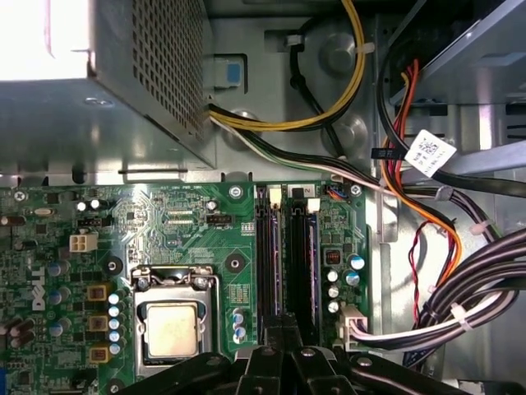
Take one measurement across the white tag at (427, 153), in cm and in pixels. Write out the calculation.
True span ≈ 1.3 cm
Edges: (412, 143), (444, 164)
Span in pixels = √((444 − 412)² + (164 − 143)²) = 38 px
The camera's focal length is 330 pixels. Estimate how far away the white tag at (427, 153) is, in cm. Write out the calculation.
Distance = focal length × true span ÷ span in pixels = 330 × 1.3 ÷ 38 = 11.3 cm
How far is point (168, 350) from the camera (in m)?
0.191
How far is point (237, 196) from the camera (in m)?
0.199
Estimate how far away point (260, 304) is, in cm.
18.8
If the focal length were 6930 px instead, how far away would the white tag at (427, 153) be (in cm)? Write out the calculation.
Distance = focal length × true span ÷ span in pixels = 6930 × 1.3 ÷ 38 = 237.1 cm
